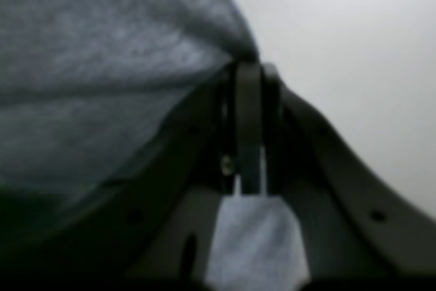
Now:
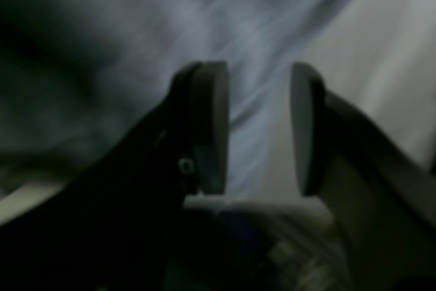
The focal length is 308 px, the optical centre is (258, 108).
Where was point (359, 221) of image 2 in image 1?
on the gripper
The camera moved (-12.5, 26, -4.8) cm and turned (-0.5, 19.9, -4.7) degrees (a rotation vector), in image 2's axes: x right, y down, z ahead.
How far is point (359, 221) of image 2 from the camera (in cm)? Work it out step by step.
In image 1: it moves with the camera, so can't triangulate
Depth by eye ≈ 7.7 cm
